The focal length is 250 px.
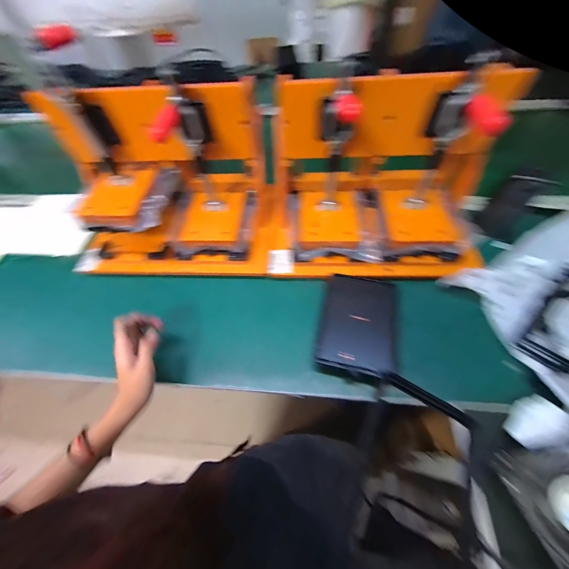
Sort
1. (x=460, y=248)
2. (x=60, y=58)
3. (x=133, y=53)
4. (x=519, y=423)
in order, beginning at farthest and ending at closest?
(x=133, y=53) → (x=60, y=58) → (x=460, y=248) → (x=519, y=423)

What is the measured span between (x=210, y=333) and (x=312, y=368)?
0.184 m

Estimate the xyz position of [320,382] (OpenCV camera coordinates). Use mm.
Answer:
(58, 156, 396)

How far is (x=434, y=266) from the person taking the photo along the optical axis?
44.5cm

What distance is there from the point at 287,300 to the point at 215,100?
12.90 inches

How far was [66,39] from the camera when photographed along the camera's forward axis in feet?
1.129

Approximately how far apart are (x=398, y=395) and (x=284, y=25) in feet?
7.807

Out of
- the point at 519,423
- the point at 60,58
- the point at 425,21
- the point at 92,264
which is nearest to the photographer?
the point at 519,423

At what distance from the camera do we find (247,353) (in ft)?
1.375

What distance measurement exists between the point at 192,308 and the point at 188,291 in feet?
0.127

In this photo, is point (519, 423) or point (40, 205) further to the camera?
point (40, 205)

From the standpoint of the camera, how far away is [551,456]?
0.890 ft

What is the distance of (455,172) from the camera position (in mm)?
471

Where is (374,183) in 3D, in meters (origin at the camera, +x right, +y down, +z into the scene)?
(0.187, -0.209, 0.517)

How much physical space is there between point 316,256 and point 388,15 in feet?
6.635

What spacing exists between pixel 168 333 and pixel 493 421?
1.677ft

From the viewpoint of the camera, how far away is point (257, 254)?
1.608 ft

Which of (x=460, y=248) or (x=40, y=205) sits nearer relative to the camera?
(x=460, y=248)

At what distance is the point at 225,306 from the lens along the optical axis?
0.454 metres

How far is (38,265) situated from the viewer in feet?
1.746

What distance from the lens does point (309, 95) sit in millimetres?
347

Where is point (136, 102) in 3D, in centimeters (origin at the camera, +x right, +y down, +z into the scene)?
(-23.7, -29.1, 39.8)

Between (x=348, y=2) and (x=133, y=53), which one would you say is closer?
(x=133, y=53)
